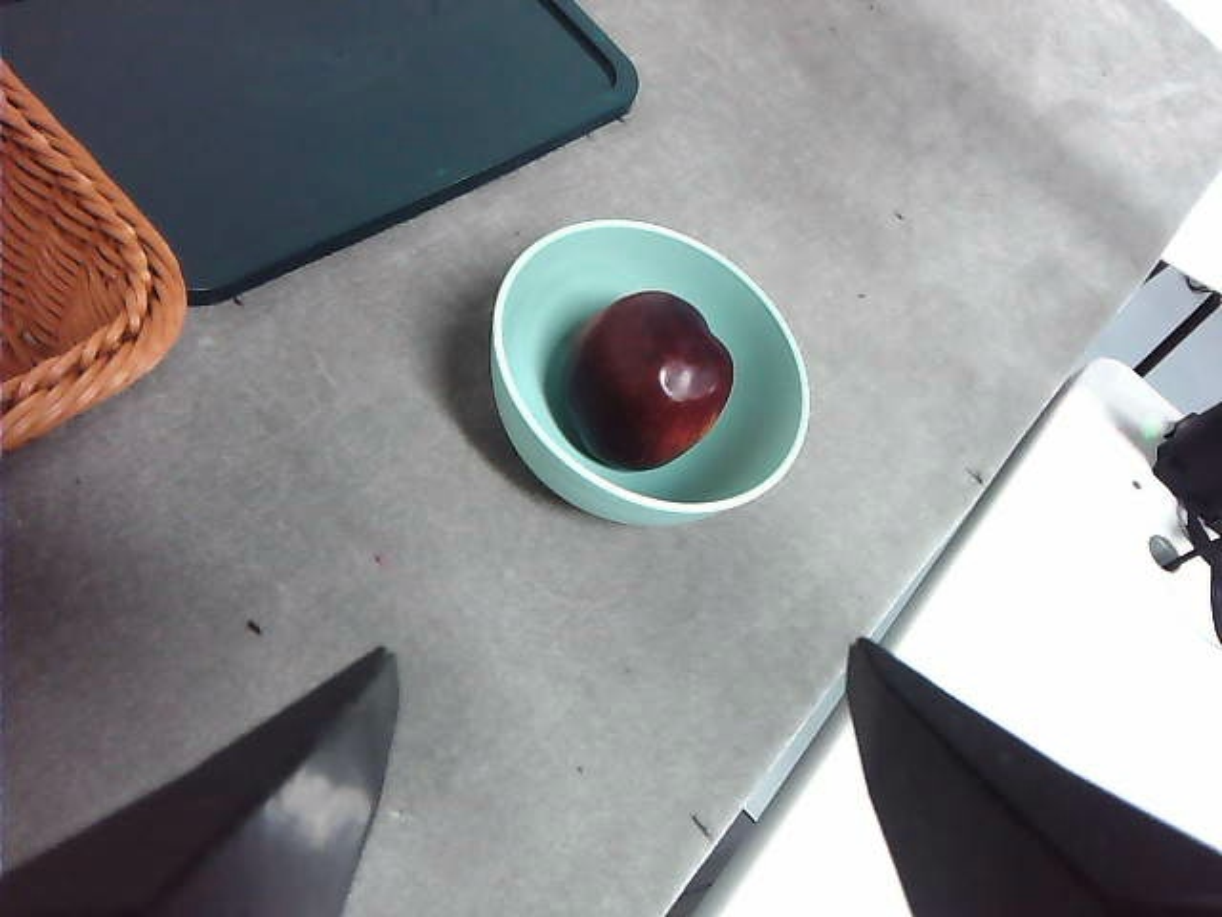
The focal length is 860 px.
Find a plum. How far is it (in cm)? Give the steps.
Location: (652, 381)
Edge pixels: (597, 314), (695, 444)
Size in the image = √((695 - 597)² + (444 - 314)²) = 163 px
Actual size ≈ 6.1 cm
Depth = focal length · actual size / size in the image = 860 · 6.1 / 163 = 32.2 cm
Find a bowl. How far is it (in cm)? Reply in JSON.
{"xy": [556, 318], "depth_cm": 35.1}
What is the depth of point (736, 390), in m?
0.35
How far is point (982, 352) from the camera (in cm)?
45.9
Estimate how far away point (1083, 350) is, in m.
0.49
